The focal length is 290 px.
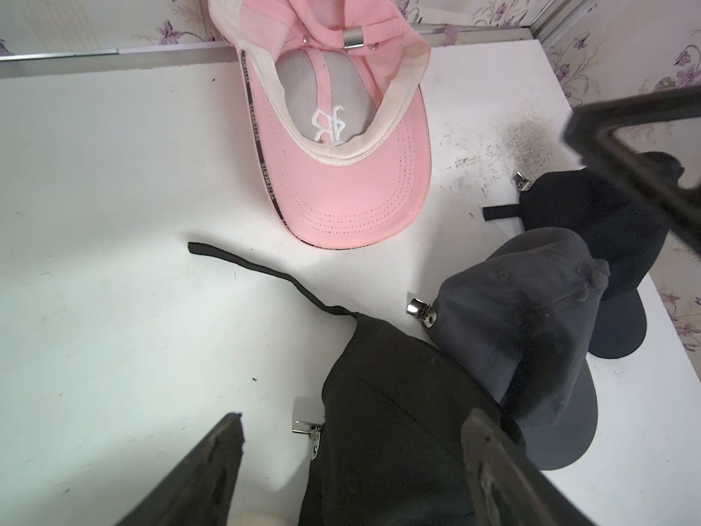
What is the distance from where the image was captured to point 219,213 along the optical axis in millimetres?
252

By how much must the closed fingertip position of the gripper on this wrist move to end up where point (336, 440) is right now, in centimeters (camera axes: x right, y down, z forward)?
(-1.0, 4.7, 7.7)

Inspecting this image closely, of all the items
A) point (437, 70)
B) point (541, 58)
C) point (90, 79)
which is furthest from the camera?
point (541, 58)

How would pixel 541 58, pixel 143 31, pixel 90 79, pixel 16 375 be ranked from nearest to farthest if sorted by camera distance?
pixel 16 375, pixel 90 79, pixel 143 31, pixel 541 58

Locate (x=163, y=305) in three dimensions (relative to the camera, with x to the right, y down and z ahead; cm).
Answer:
(-14.0, 3.0, 22.5)

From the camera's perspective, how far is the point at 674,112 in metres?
0.107

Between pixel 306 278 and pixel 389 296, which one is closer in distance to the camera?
pixel 306 278

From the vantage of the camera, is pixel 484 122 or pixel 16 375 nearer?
pixel 16 375

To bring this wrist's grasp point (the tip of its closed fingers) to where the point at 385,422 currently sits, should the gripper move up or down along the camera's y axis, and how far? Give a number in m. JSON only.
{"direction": "down", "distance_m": 0.031}

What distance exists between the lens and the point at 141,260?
226 millimetres

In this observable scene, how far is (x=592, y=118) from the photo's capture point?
0.414ft

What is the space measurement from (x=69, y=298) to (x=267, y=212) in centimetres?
14.8

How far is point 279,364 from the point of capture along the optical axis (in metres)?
0.243

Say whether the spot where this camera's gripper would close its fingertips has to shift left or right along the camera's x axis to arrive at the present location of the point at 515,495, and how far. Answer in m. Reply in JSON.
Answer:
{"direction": "right", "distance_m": 0.036}

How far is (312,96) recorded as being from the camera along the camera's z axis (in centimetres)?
28.9

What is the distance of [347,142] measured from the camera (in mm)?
303

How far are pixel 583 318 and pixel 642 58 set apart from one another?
495mm

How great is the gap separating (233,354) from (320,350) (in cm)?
7.0

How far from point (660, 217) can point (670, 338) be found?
50.3 cm

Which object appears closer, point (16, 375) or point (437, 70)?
point (16, 375)

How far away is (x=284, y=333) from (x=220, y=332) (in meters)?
0.049

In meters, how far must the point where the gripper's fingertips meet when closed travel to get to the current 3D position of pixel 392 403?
0.075

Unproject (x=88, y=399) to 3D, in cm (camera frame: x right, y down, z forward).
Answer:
(-17.3, 8.5, 20.0)

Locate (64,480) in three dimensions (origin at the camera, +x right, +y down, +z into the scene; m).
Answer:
(-0.178, 0.127, 0.188)

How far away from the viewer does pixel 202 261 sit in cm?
24.0

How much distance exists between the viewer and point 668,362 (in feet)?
1.398

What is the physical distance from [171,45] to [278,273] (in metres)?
0.231
